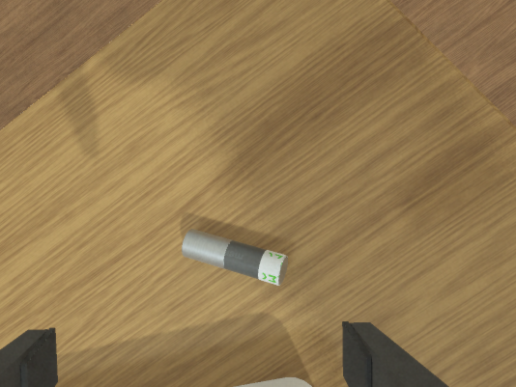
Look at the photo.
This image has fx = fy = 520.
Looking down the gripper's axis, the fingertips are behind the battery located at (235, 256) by 83 millimeters.
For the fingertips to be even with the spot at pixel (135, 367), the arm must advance 97 millimeters.
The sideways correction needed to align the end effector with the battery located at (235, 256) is 14 millimeters right.
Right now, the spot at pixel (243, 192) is 114 millimeters from the gripper tips.
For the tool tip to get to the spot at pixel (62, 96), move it 90 millimeters left, 87 millimeters up and 164 millimeters forward.
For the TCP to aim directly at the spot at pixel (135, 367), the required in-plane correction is 35 millimeters left and 52 millimeters down.
